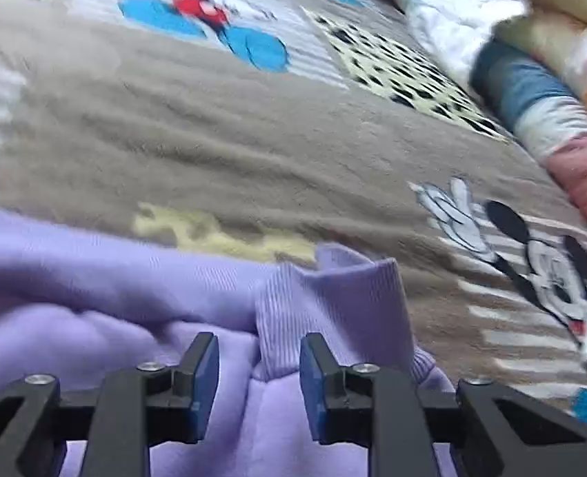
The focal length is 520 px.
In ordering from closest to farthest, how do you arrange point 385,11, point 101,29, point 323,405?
point 323,405 < point 101,29 < point 385,11

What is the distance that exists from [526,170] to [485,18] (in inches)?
12.47

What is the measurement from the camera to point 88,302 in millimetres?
188

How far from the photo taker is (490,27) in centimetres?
74.1

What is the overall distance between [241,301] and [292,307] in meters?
0.026

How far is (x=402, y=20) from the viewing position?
1025 millimetres

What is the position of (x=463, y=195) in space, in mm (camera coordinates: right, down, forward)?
(159, -40, 463)

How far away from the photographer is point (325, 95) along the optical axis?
1.590 feet

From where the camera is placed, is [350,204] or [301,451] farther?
[350,204]

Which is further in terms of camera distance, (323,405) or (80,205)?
(80,205)

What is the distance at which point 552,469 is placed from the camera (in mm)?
63

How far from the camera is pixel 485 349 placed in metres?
0.307

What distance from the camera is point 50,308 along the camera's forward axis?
178mm

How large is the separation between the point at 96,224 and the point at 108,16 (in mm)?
277

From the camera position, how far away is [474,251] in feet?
1.287

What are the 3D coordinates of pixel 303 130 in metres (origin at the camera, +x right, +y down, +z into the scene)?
(0.009, -0.085, 0.403)

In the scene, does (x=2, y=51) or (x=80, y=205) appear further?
(x=2, y=51)

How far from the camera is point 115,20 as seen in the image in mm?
420

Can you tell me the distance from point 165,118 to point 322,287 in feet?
0.582

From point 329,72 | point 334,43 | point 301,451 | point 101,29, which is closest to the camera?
point 301,451

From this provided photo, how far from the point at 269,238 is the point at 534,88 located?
1.942 feet

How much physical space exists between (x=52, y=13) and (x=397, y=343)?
1.275 ft

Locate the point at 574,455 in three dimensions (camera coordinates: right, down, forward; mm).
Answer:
(44, 33, 66)
